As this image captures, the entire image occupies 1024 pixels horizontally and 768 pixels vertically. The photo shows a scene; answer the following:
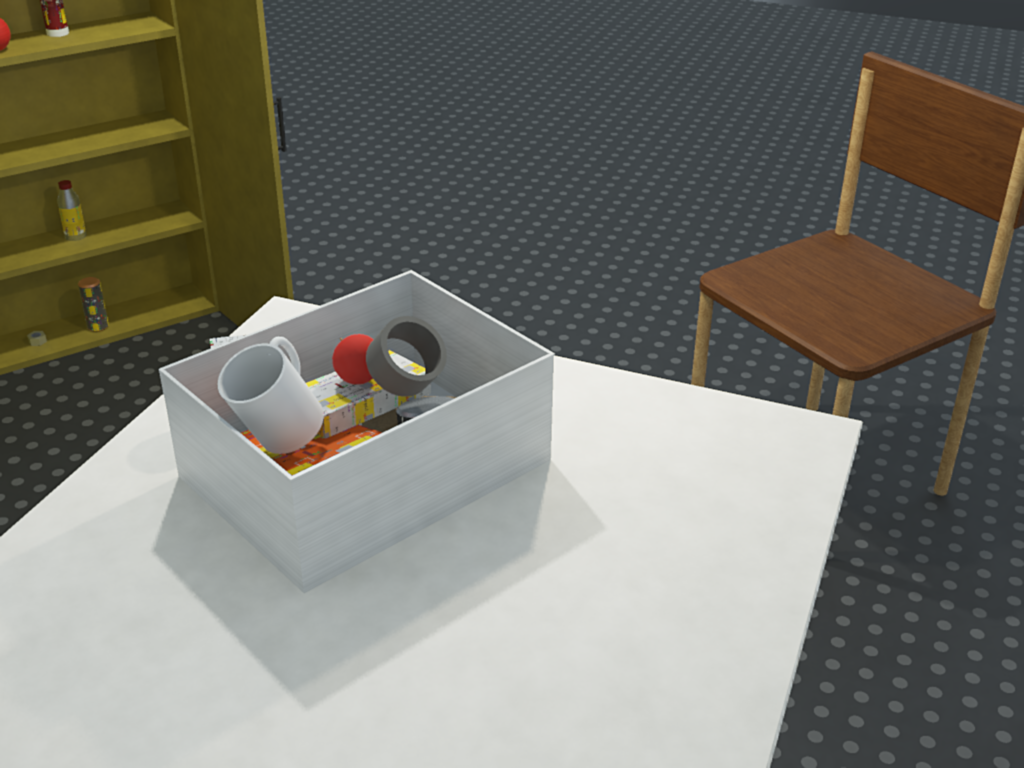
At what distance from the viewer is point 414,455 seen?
58.42 inches

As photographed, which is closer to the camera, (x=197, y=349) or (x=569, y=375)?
(x=569, y=375)

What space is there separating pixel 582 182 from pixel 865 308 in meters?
1.738

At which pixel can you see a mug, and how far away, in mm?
[278, 408], 1460 mm

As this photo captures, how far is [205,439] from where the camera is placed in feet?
4.971

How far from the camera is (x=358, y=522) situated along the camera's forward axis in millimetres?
1467

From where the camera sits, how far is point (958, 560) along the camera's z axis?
2464 mm

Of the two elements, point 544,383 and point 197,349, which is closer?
point 544,383

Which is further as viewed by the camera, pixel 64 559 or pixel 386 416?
pixel 386 416

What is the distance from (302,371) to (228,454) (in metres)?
0.257

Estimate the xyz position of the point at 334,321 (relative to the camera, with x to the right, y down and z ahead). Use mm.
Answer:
(-246, -87, 1707)

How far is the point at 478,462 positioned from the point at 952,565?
51.12 inches

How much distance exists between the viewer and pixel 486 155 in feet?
13.656

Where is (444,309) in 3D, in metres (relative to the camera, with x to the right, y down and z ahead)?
(-0.095, -0.105, 1.735)

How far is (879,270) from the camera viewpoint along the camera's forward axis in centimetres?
251.4

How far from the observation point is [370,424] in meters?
1.678

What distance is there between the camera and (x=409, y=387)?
1565mm

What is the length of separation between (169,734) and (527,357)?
0.649 meters
